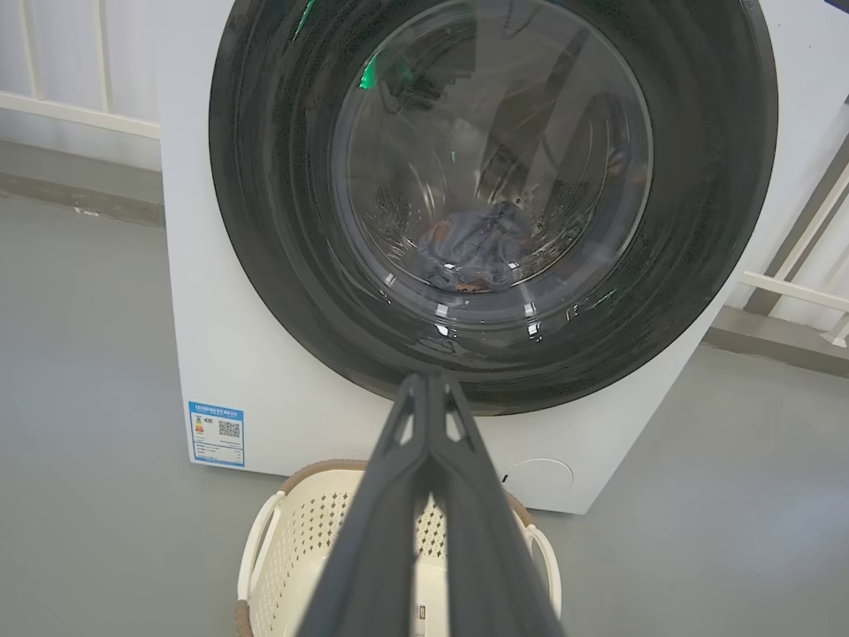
How wide does the hand have to open to take the blue sticker located at (217, 421)?
(A) 67 mm (B) 121 mm (C) 219 mm
A

Need depth of the blue sticker located at (217, 421) from the camera.
(A) 518 mm (B) 1125 mm
A

Who's farther from the camera here, the basket or the white railing located at (40, 103)?
(A) the white railing (B) the basket
A

dist the blue sticker located at (217, 421) to the basket located at (291, 538)?
(A) 166 mm (B) 86 mm (C) 322 mm
A

